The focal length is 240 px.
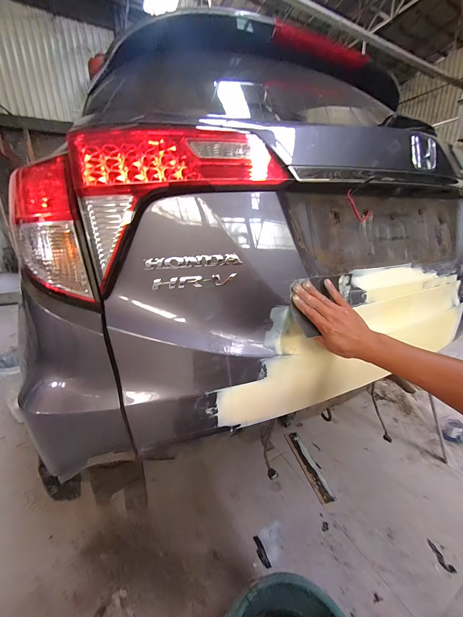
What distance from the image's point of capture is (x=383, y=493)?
0.93 metres

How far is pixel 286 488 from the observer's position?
3.115 ft

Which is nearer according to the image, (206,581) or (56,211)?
(56,211)

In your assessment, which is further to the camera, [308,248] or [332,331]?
[308,248]

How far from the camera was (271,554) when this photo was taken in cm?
76.4

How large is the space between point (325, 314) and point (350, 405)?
119.2cm

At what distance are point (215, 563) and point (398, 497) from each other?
2.292 ft

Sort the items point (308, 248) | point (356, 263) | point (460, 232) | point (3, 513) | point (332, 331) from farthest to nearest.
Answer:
point (3, 513) > point (460, 232) > point (356, 263) > point (308, 248) > point (332, 331)

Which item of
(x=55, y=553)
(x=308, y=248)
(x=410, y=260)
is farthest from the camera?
(x=55, y=553)

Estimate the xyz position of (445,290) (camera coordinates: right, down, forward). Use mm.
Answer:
(575, -48, 652)

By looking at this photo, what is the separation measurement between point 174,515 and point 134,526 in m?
0.13

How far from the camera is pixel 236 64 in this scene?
823mm

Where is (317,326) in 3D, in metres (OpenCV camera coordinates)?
(0.154, 0.032, 0.434)

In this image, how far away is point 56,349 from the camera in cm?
47.6

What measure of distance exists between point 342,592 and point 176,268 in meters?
1.00

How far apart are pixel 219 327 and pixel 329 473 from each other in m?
0.96

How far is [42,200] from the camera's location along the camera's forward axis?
455 mm

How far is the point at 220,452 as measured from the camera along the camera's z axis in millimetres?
1032

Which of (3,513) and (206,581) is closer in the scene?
(206,581)

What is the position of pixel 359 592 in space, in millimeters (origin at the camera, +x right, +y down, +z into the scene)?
(363, 806, 686)

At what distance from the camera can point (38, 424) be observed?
0.53 metres

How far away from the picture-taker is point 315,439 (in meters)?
1.16

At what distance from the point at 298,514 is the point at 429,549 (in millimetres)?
394
